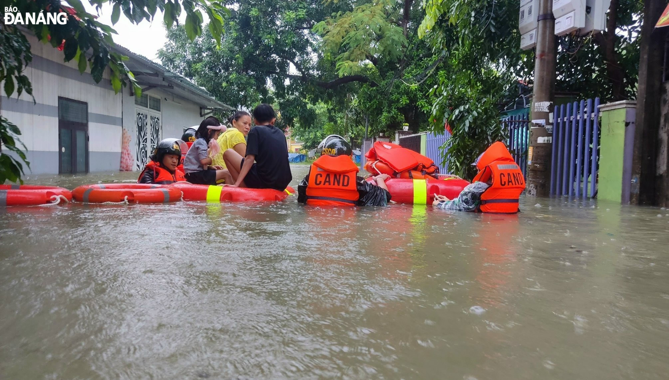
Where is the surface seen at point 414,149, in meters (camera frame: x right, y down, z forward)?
(3.02, -1.53, 18.19)

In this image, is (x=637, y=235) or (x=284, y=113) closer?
(x=637, y=235)

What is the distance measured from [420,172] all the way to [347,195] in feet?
6.67

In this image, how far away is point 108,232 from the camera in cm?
371

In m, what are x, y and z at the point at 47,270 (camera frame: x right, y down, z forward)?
(-1.49, 0.42, 2.51)

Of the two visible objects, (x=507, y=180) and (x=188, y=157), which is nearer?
(x=507, y=180)

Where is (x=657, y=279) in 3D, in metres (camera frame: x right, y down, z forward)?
(1.79, 0.49, 2.67)

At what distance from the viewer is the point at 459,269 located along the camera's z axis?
279cm

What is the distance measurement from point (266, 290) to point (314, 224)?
7.32 ft

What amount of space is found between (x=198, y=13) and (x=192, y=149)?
414 cm

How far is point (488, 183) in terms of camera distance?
6074mm

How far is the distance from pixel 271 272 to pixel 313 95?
21195 mm

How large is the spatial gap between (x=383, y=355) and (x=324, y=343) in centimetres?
22

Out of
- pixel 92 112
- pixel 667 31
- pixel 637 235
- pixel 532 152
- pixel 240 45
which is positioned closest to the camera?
pixel 637 235

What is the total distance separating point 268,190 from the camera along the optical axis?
265 inches

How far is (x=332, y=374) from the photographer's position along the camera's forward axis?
4.90ft

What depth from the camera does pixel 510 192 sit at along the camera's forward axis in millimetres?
5805

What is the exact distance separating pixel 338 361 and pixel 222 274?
1.13 meters

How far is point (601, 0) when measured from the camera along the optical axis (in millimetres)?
7438

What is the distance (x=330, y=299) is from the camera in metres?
2.17

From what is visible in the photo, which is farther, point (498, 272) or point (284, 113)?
point (284, 113)

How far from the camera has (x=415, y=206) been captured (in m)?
6.68

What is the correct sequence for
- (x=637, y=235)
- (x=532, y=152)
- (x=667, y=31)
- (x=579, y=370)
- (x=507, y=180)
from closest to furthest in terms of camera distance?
(x=579, y=370) < (x=637, y=235) < (x=507, y=180) < (x=667, y=31) < (x=532, y=152)
